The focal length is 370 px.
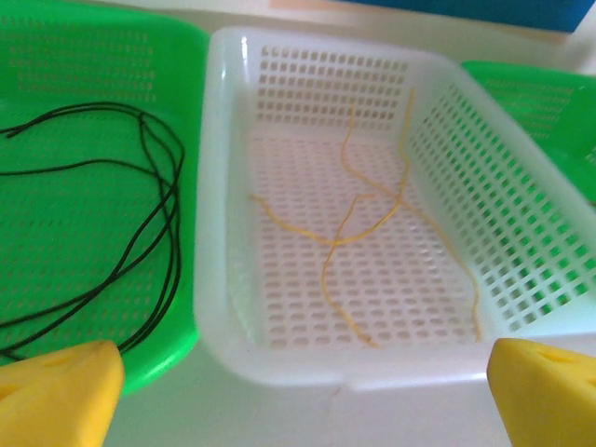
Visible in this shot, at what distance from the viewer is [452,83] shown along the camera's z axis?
38.4cm

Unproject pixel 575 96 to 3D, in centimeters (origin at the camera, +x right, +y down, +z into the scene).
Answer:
(35.9, -16.4, 46.9)

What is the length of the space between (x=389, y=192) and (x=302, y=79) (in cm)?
15.5

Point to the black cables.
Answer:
(168, 186)

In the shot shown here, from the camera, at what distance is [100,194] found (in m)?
0.318

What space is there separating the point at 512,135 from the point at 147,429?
1.152ft

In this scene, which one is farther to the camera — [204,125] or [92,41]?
[92,41]

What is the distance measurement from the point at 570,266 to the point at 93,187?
381mm

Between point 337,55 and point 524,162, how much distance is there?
21.4 centimetres

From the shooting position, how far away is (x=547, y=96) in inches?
18.39

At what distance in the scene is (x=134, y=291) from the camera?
0.263 metres

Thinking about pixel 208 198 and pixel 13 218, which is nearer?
pixel 208 198

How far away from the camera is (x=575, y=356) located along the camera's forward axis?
0.257 ft

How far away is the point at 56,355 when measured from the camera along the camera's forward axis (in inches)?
3.30

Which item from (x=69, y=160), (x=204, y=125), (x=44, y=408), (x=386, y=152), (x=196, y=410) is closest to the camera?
(x=44, y=408)

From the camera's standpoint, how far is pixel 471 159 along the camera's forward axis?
0.347 meters

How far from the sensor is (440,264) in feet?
1.077

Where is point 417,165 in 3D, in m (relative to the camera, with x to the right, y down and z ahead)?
(0.134, -0.065, 0.413)
